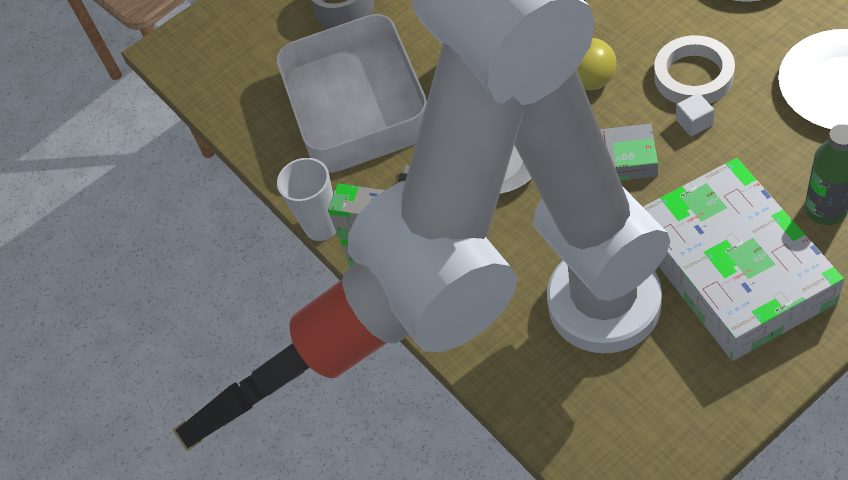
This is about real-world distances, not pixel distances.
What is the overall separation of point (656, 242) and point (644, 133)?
0.31 meters

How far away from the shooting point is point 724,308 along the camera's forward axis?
4.571 ft

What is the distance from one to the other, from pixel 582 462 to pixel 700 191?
37.5cm

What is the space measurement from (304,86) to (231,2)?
0.769 feet

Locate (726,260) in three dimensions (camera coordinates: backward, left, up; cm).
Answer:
(-142.8, -36.4, -2.5)

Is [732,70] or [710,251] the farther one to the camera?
[732,70]

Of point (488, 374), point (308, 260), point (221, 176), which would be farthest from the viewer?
point (221, 176)

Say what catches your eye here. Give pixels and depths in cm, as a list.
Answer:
- bin [353,92]: 173.9 cm

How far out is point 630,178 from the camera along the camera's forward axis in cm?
158.2

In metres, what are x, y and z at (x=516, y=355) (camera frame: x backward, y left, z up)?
(-1.467, -0.114, -0.143)

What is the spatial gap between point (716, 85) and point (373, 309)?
2.558ft

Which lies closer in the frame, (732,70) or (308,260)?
(732,70)

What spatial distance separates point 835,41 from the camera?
164.3 centimetres

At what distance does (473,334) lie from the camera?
106.4 centimetres

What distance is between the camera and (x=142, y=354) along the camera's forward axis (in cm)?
247.9

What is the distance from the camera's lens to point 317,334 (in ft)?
3.50

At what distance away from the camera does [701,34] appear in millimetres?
1703

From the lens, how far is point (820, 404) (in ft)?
7.20
